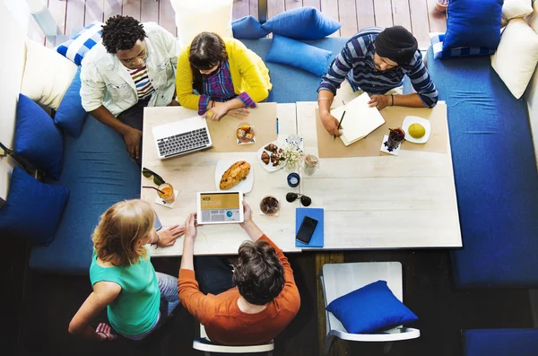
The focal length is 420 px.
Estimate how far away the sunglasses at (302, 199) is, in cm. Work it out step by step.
Endpoints: (285, 195), (311, 202)
Real size ≈ 13.0 cm
Apparent size = √((311 - 285)² + (202 - 195)²) = 27 px
Depth = focal length × real size / apparent size = 420 × 13.0 / 27 = 202.2 cm
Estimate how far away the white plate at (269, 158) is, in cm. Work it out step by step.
Endpoints: (271, 142), (271, 172)
Real size ≈ 15.3 cm
Apparent size = 172 - 142 = 30 px
Depth = focal length × real size / apparent size = 420 × 15.3 / 30 = 214.2 cm
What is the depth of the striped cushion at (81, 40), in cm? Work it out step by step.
Endpoints: (97, 21), (67, 59)
Real size ≈ 31.1 cm
Apparent size = √((97 - 67)² + (59 - 21)²) = 48 px
Depth = focal length × real size / apparent size = 420 × 31.1 / 48 = 272.1 cm
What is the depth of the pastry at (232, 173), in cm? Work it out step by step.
Endpoints: (218, 185), (250, 164)
Real size ≈ 18.7 cm
Apparent size = √((250 - 218)² + (185 - 164)²) = 38 px
Depth = focal length × real size / apparent size = 420 × 18.7 / 38 = 206.7 cm
